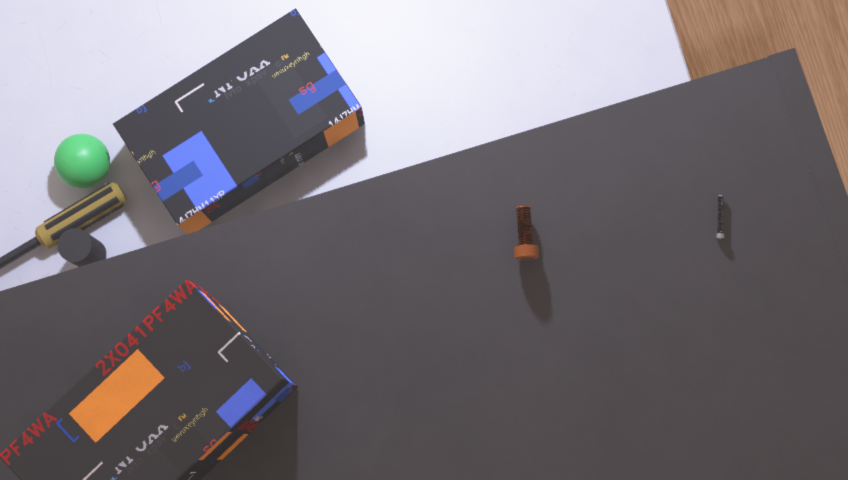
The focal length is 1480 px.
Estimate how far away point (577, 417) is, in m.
0.755
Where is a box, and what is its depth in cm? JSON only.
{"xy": [240, 122], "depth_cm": 112.3}
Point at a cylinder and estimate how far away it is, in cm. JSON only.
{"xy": [80, 247], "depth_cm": 111.6}
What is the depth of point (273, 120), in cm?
112.3
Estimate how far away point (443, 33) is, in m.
1.194
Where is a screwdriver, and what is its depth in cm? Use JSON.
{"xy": [71, 219], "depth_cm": 115.3}
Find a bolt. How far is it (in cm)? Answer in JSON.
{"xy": [525, 235], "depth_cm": 76.0}
